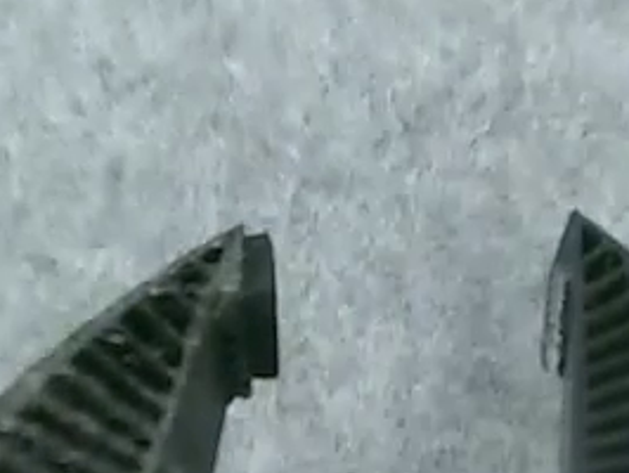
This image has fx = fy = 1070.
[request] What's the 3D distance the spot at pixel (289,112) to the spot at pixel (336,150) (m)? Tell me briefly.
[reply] I get 0.011 m.
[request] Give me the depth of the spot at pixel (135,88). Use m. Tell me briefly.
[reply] About 0.197 m.
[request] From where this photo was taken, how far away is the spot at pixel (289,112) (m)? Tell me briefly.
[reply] That's 0.197 m.
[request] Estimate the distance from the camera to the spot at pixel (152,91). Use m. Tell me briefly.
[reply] It's about 0.197 m away.
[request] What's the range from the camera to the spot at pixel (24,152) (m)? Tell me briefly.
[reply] Estimated at 0.194 m.
